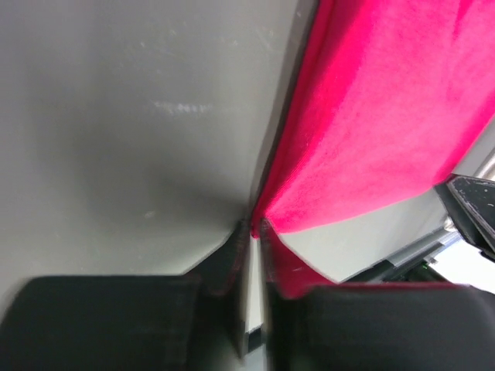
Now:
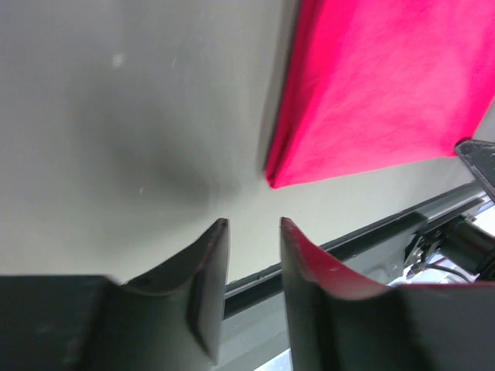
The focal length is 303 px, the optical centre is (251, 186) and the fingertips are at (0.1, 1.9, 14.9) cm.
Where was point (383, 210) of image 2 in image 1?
[360, 261]
